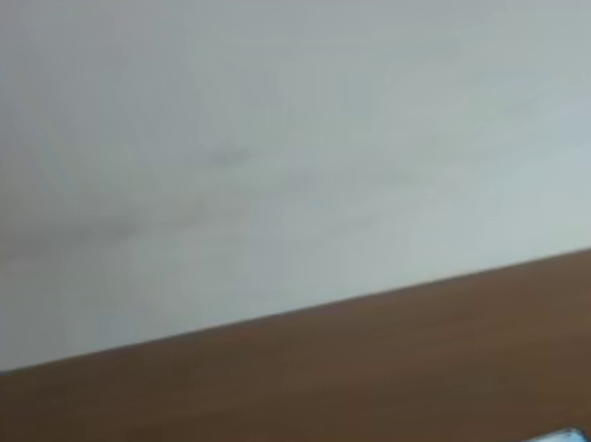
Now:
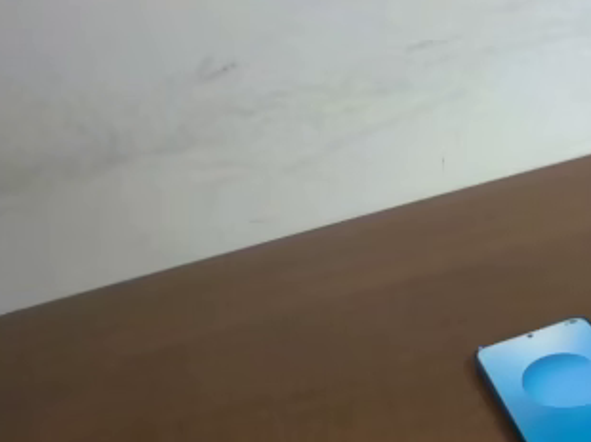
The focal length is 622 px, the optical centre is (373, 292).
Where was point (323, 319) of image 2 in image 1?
[323, 407]
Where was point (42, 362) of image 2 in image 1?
[41, 431]
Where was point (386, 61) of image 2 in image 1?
[395, 154]
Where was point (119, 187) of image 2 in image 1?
[128, 257]
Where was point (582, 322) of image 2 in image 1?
[577, 436]
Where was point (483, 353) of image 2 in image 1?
out of view
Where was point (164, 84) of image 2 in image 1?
[181, 164]
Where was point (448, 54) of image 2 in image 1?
[455, 150]
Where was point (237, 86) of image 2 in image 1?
[251, 169]
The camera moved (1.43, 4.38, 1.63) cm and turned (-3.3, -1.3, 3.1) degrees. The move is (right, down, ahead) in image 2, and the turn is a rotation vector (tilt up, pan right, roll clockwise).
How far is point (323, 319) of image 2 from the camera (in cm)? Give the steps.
In image 1: (323, 407)
Lens distortion: small
Corrected for the turn = (323, 407) rotated by (3.3, 1.3, -3.1) degrees = (343, 372)
Shift in y = 372 - 319 = 53 px
Pixels from centre = 372 - 292 = 80 px
Depth = (focal length * move down - pixels from centre * move ahead) / shift = (622 * 4.38 - 80 * 1.63) / 53 = (2724.36 - 130.4) / 53 = 2593.96 / 53 = 48.9 cm
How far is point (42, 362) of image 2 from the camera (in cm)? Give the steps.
In image 1: (41, 431)
Lens distortion: small
Corrected for the turn = (41, 431) rotated by (3.3, 1.3, -3.1) degrees = (70, 409)
Shift in y = 409 - 362 = 47 px
Pixels from centre = 409 - 292 = 117 px
Depth = (focal length * move down - pixels from centre * move ahead) / shift = (622 * 4.38 - 117 * 1.63) / 47 = (2724.36 - 190.71) / 47 = 2533.65 / 47 = 53.9 cm
